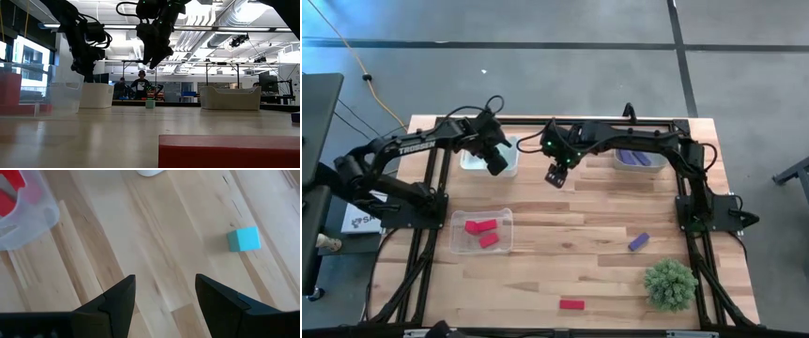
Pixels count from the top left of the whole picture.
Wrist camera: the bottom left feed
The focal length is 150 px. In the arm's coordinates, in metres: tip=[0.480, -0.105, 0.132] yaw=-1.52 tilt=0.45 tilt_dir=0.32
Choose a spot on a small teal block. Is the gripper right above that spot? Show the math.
Small teal block: at (243, 239)
Where the gripper would land: (170, 271)
Gap right in the image ≈ 0.099 m
Gap up in the image ≈ 0.045 m
Image right, in the arm's axes = (cos(yaw), sin(yaw)) = (cos(-1.52), sin(-1.52)) = (0.051, -0.999)
Image up, in the arm's axes = (-sin(yaw), cos(yaw)) = (0.999, 0.051)
Move = gap right · image right + gap up · image up = 0.099 · (0.051, -0.999) + 0.045 · (0.999, 0.051) = (0.050, -0.097) m
Goal = tip + move = (0.480, -0.105) + (0.050, -0.097) = (0.530, -0.202) m
Length of the move = √(0.050² + (-0.097)²) = 0.109 m
Lined up (within 0.02 m)? 0.109 ≥ 0.02, so no
